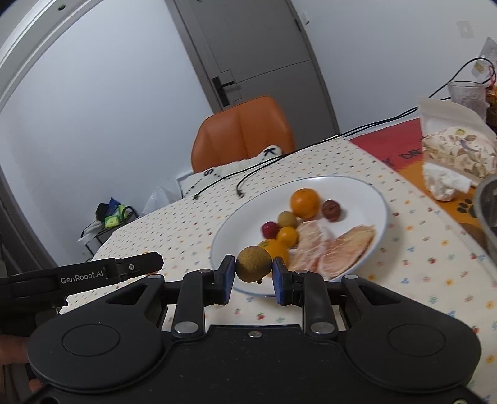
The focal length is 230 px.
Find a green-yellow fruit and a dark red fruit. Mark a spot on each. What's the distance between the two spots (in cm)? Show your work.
Green-yellow fruit: pixel (287, 219), depth: about 28.9 cm
Dark red fruit: pixel (330, 209), depth: about 27.4 cm
Gap in the image plane: about 5.4 cm
Depth gap = 28.9 - 27.4 = 1.5 cm
Distance = sqrt(gap in the image plane^2 + depth gap^2) = sqrt(5.4^2 + 1.5^2) = 5.6 cm
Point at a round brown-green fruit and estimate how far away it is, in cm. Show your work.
Pixel: (253, 263)
Edge pixels: (252, 282), (255, 246)
Apparent span = sqrt((255 - 252)^2 + (282 - 246)^2) = 36 px
Physical span: about 2.3 cm
Depth = focal length * physical span / apparent span = 230 * 2.3 / 36 = 14.7 cm
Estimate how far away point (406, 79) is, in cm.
70.1
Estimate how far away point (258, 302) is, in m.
0.225
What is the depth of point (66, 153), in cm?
160.1
